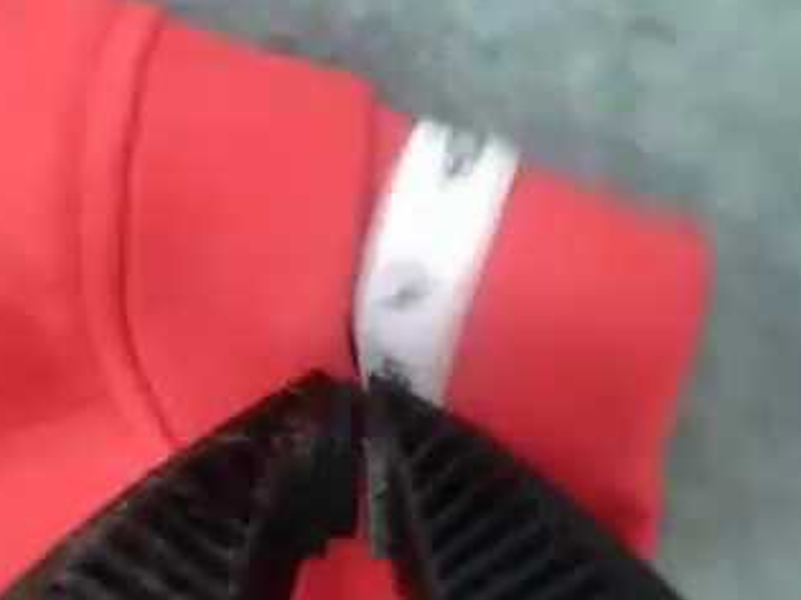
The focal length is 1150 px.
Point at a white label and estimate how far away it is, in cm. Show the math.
Position in the image: (428, 252)
Endpoints: (386, 376), (464, 134)
Size in the image = √((464 − 386)² + (376 − 134)²) = 254 px
True size ≈ 2.7 cm
Distance from the camera = focal length × true size / size in the image = 1150 × 2.7 / 254 = 12.2 cm
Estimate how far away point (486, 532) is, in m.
0.102
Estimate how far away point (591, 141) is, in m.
0.119
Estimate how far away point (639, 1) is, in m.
0.114
